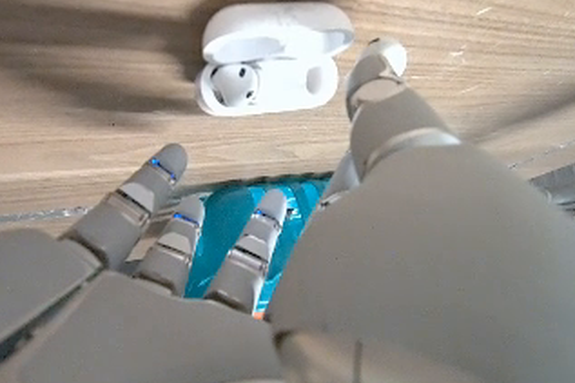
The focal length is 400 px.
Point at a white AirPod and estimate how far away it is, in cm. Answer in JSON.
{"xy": [272, 42], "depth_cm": 14.8}
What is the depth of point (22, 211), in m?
0.298
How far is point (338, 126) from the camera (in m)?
0.286
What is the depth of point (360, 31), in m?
0.183
